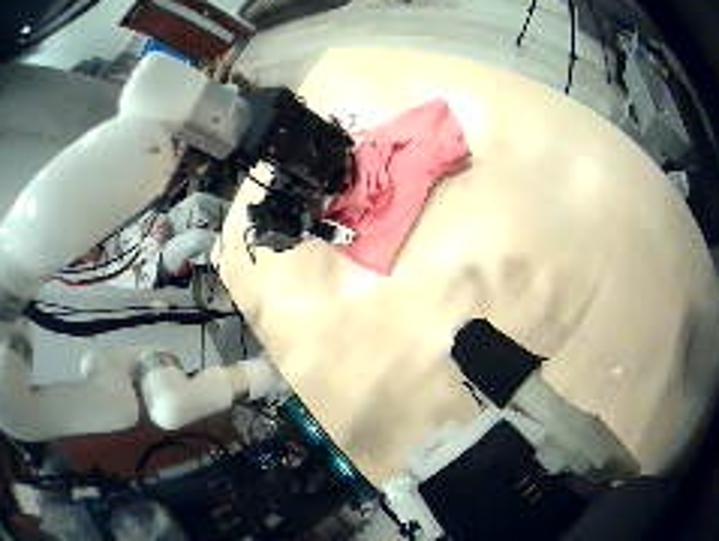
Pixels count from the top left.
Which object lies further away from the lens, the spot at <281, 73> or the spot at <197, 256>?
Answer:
the spot at <281, 73>
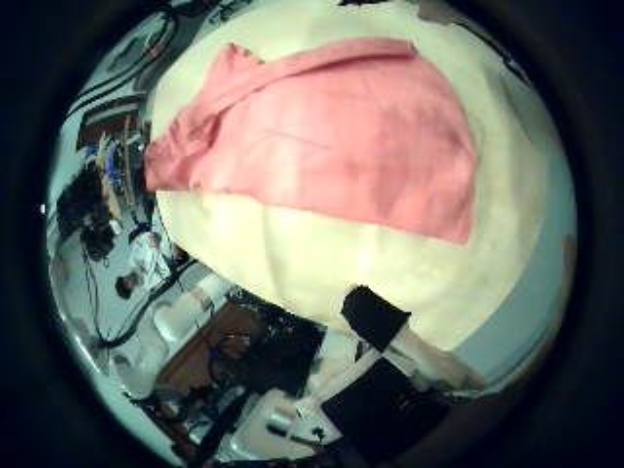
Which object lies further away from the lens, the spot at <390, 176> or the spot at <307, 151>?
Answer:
the spot at <307, 151>
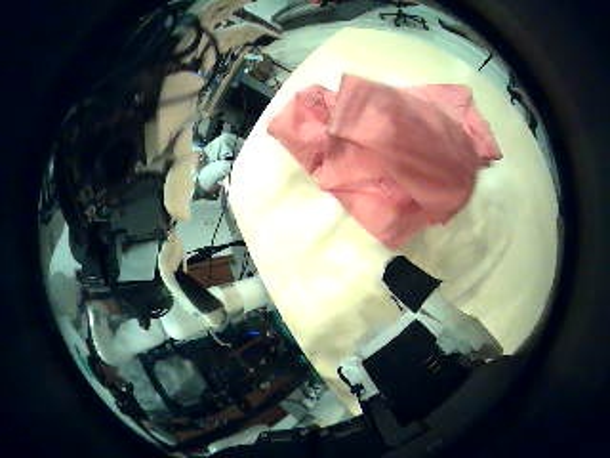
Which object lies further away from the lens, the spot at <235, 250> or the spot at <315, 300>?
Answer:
the spot at <235, 250>
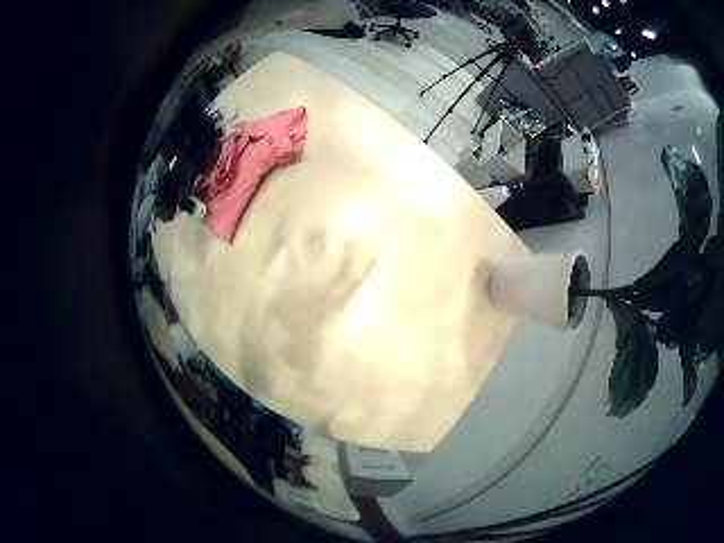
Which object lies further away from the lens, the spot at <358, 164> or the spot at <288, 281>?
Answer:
the spot at <358, 164>
